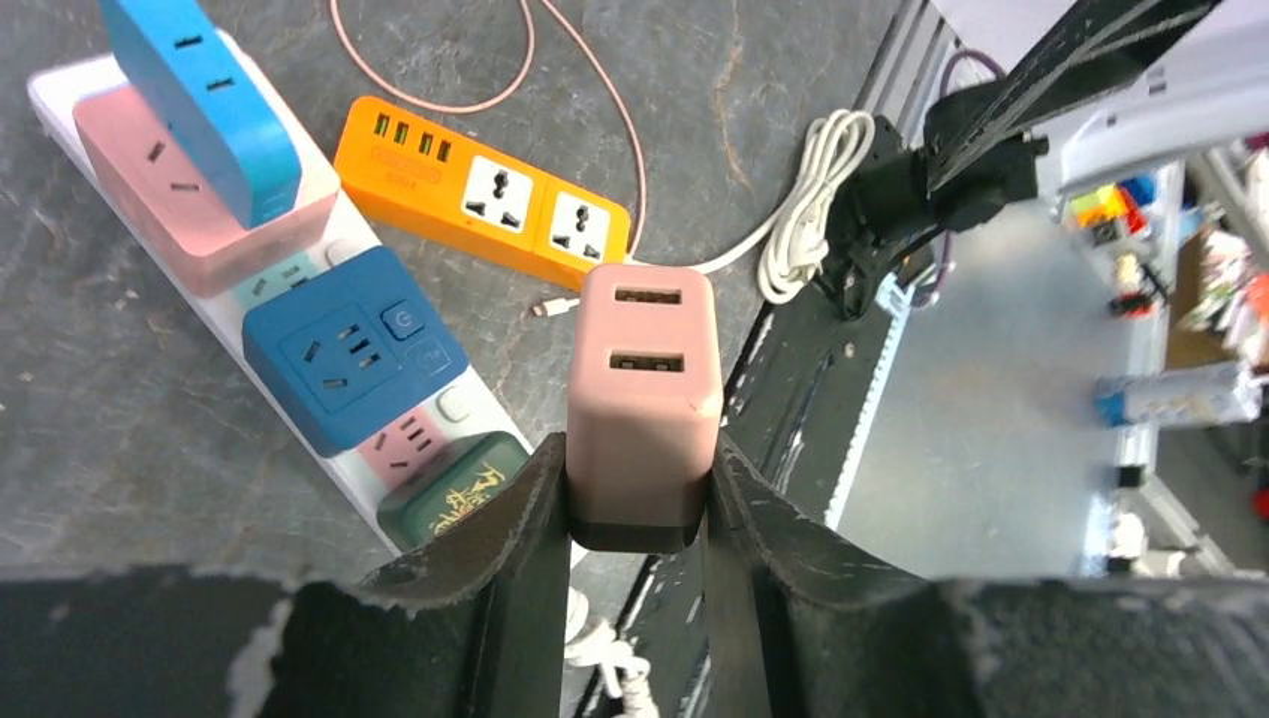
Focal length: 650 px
If the photo were cut vertically halfway between the blue plug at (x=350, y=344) and the pink adapter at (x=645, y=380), would the blue plug be on the right or left piece?
(a) right (b) left
b
Which way should the gripper drift, left or right, to steer clear of the blue plug?
(a) left (b) right
b
If you set aside whichever of the blue plug and the pink adapter is farther from the camera, is the blue plug what remains?
(a) yes (b) no
b
Consider two claims. First: the white power strip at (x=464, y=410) is farther from the lens than the pink adapter. Second: the pink adapter is farther from the lens than the white power strip. Which one is wrong, the second claim or the first claim?
(a) the second claim (b) the first claim
a
